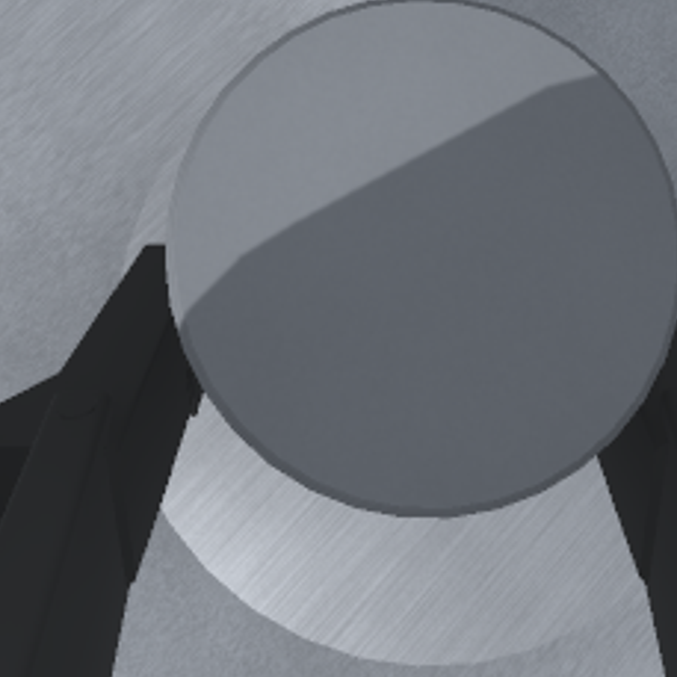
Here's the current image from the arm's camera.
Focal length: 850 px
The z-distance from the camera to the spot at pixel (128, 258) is 161 millimeters.
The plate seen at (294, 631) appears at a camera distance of 163 millimeters.
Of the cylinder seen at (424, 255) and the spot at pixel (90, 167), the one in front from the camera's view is the cylinder seen at (424, 255).
